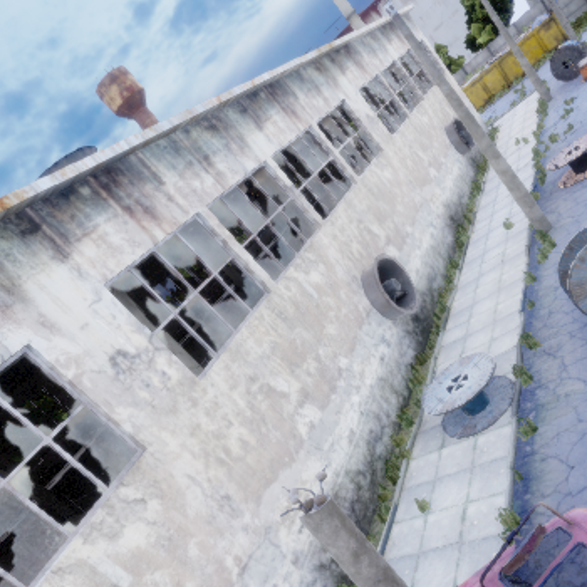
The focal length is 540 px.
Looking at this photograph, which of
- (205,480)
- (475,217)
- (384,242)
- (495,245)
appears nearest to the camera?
(205,480)

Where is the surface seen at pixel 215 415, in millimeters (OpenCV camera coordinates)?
(-1569, 2522, 10812)

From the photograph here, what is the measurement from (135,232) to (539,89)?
31.3 m

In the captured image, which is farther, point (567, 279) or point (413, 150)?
point (413, 150)

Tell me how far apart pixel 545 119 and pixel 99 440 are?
29649mm

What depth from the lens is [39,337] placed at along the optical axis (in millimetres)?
9243

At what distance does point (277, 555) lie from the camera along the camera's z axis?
33.0 feet

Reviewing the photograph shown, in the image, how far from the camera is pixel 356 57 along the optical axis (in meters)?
26.8

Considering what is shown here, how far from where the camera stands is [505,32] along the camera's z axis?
33680 millimetres

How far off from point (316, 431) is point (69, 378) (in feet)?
18.8

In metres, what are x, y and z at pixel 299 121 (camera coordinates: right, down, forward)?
(0.27, -5.85, 19.60)

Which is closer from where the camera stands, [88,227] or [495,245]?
[88,227]

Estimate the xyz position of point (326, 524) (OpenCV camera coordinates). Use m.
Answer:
(0.32, 2.26, 5.00)

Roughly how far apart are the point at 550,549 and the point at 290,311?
8201mm

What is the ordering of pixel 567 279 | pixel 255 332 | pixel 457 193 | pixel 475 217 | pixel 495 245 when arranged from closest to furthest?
1. pixel 567 279
2. pixel 255 332
3. pixel 495 245
4. pixel 475 217
5. pixel 457 193

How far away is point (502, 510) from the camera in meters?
9.59

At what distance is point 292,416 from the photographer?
40.1ft

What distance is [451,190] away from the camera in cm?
2760

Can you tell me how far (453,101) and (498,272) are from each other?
5.84m

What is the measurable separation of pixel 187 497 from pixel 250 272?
6.20m

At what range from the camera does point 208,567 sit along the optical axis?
9.03m

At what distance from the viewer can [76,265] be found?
10468 millimetres

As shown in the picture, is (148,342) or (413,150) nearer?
(148,342)
